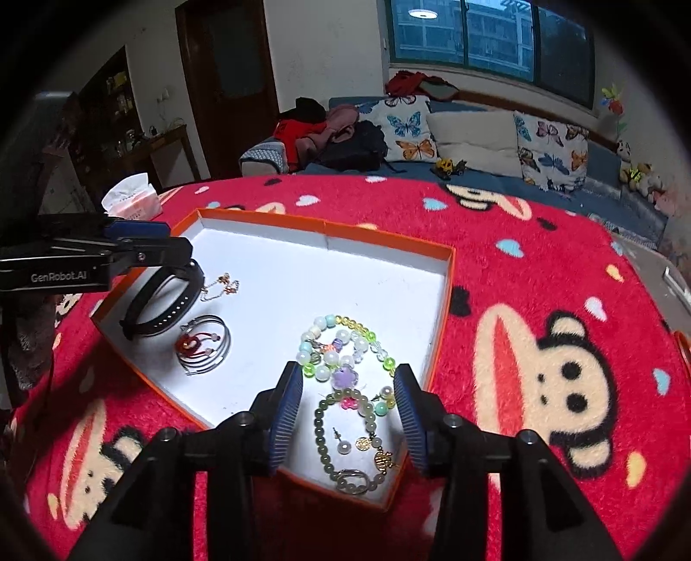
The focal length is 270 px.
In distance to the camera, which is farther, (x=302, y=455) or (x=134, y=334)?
(x=134, y=334)

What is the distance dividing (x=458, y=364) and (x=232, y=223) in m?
0.28

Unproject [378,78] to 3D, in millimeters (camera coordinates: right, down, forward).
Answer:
(224, -1523, 1363)

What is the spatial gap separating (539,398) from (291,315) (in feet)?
0.64

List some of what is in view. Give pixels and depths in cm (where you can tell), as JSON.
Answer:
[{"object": "tissue pack", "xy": [132, 203], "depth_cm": 33.8}, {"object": "pastel bead bracelet", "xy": [341, 345]}, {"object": "green bead bracelet", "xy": [346, 432]}]

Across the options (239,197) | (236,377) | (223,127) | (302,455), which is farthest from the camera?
(223,127)

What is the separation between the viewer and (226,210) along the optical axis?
27.5 centimetres

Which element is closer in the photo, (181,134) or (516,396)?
(516,396)

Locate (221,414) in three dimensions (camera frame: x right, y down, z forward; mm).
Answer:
(-83, 77, 151)

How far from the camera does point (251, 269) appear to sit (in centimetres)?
24.3

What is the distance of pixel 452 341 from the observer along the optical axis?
7.11 inches

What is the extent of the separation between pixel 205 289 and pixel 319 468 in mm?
188

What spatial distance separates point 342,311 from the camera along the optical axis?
203mm

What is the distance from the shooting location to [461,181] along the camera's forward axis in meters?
1.16

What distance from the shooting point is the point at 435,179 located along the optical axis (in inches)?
45.54

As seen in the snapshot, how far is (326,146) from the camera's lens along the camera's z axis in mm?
1287

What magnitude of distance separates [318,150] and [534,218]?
1.28 metres

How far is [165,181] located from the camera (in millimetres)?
2281
